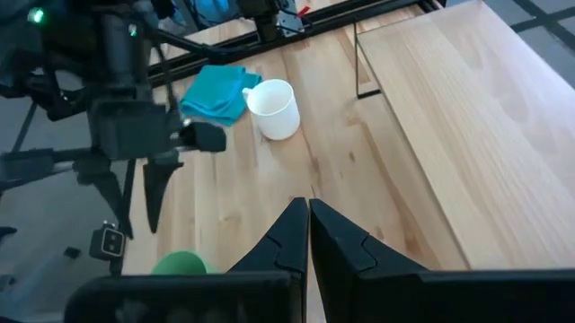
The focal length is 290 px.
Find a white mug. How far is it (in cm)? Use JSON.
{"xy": [270, 99], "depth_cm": 55.6}
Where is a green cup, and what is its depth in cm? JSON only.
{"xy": [182, 263], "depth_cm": 38.1}
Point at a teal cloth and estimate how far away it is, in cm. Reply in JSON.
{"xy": [212, 100], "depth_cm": 66.5}
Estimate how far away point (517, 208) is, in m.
0.289
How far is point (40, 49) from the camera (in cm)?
19.7
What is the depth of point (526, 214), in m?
0.284
